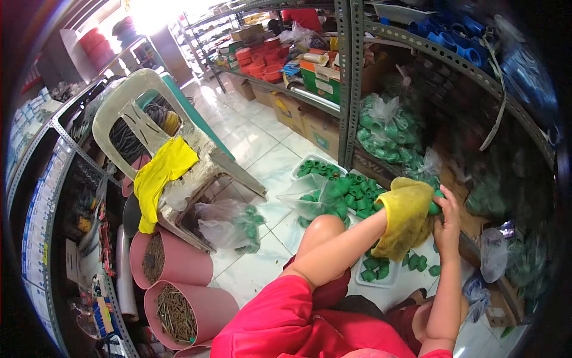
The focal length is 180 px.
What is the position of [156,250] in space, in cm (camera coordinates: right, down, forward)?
(-63.2, 32.0, 66.3)

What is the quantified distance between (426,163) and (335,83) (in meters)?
0.47

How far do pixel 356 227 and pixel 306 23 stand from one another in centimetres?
242.2

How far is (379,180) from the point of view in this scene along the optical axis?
82.1 cm

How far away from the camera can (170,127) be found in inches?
49.95

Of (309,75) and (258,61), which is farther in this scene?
(258,61)

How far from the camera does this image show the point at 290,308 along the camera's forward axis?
212mm

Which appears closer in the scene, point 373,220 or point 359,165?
point 373,220

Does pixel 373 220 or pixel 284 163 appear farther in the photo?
pixel 284 163

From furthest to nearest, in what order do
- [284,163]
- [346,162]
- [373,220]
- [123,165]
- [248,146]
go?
[248,146], [284,163], [346,162], [123,165], [373,220]

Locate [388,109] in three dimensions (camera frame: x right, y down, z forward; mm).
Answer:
(333, -246, 511)

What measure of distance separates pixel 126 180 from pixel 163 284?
80.4 cm

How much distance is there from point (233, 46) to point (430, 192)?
1.42 meters

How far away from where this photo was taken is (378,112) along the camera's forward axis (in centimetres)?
55.7

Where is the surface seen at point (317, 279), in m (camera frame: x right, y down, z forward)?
(0.056, 0.187, 0.324)

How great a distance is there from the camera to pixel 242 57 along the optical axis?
911mm

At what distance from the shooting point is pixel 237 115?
1.61 meters

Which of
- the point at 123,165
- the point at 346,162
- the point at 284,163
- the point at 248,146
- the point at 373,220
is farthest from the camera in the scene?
the point at 248,146

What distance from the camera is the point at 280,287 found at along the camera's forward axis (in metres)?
0.27

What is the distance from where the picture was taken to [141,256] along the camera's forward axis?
0.61 meters

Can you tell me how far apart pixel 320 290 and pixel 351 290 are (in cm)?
41.5

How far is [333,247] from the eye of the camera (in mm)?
319

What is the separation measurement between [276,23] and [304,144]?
6.751 feet
